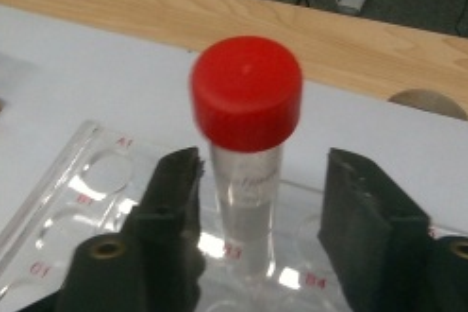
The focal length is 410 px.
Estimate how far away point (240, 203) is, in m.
0.08
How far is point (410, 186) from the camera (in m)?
0.20
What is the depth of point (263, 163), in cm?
8.2
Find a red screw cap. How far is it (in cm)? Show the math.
Position in the image: (246, 80)
Endpoints: (246, 36), (246, 152)
Apparent span = 152 - 36 = 116 px
Physical span ≈ 2.2 cm
Depth = focal length × physical span / apparent span = 410 × 2.2 / 116 = 7.8 cm
